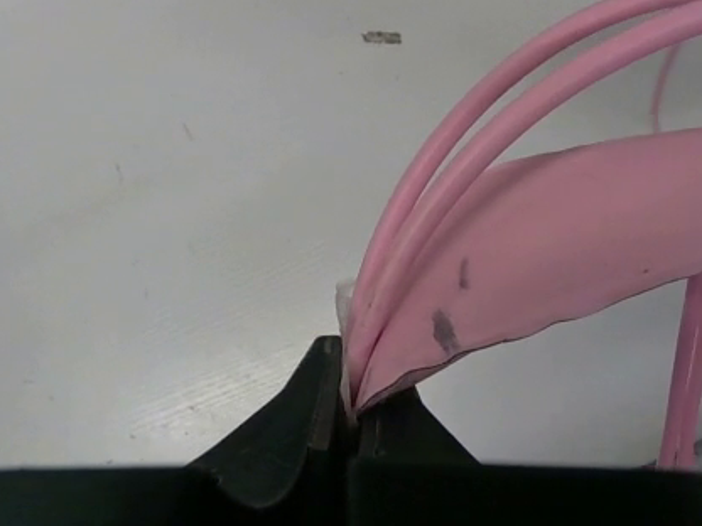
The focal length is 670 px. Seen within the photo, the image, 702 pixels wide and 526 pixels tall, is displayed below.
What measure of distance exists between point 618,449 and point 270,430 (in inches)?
17.50

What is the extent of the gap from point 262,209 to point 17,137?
21.7 cm

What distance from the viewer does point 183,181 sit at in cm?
54.2

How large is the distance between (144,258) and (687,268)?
488mm

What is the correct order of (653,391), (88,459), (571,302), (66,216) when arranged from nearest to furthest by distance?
(571,302) < (653,391) < (88,459) < (66,216)

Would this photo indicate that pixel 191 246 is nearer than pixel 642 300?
No

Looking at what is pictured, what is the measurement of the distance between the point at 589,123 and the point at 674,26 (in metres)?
0.442

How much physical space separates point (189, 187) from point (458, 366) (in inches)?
10.03

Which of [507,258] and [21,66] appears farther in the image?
[21,66]

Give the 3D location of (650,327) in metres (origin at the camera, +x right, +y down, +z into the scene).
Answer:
(0.224, 0.049, 0.481)

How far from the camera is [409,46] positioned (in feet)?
1.766

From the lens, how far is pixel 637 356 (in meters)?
0.479

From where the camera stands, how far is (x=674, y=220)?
10.1cm

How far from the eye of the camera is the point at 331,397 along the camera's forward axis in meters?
0.109

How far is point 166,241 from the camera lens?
1.757ft

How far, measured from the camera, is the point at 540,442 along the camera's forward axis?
1.567 ft

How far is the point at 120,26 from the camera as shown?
570mm

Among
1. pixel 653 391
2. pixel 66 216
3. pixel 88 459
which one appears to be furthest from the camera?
pixel 66 216

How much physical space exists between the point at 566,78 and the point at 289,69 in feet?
1.547

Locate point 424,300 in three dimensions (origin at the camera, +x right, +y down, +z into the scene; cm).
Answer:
(1.2, 0.6, 10.7)

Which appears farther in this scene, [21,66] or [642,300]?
[21,66]

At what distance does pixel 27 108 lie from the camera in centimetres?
56.7

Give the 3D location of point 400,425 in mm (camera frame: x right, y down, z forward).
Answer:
(7, 24, 95)
